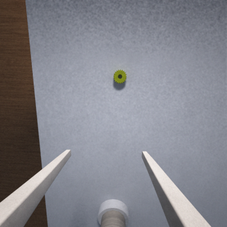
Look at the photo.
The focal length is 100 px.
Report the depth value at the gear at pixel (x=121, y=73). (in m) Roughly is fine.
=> Approx. 0.21 m
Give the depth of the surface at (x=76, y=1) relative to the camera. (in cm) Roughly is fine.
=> Approx. 20 cm
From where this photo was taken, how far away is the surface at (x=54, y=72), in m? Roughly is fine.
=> Approx. 0.22 m
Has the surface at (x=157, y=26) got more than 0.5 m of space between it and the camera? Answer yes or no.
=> No
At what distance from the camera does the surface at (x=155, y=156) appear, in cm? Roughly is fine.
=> Approx. 25 cm
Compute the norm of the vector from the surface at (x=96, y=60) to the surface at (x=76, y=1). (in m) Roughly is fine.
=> Approx. 0.12 m
